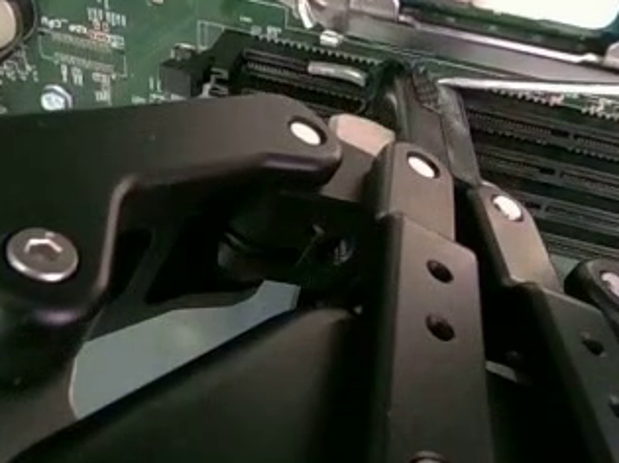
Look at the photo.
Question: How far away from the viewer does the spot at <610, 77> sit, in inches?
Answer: The depth is 5.8 in.

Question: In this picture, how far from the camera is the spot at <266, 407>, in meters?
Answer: Around 0.078 m.

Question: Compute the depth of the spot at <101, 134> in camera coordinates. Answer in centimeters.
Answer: Around 9.4 cm.

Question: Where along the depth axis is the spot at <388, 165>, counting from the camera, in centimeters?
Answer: It's about 11.7 cm away.

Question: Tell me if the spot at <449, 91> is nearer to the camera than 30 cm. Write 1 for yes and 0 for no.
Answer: 1

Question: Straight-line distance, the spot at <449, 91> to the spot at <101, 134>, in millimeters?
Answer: Around 80 mm, point to point.

